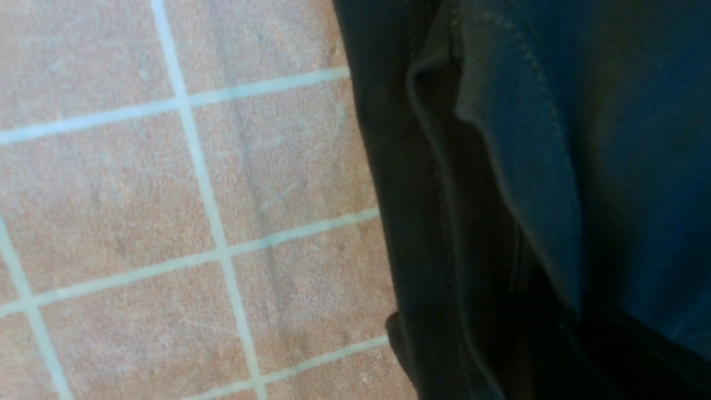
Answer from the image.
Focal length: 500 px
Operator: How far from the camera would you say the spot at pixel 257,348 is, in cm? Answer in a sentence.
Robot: It's about 14.5 cm away.
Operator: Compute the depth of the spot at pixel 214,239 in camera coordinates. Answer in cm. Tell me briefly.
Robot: Somewhere near 13.5 cm.
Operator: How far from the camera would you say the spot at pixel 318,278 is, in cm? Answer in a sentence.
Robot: The camera is 14.5 cm from the spot at pixel 318,278.
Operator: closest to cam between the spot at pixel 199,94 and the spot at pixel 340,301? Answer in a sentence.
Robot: The spot at pixel 199,94 is closer to the camera.
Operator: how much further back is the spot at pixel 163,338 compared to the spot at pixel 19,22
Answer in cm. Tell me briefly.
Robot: by 2.3 cm
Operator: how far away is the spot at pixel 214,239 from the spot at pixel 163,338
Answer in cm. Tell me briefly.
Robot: About 3.1 cm apart.
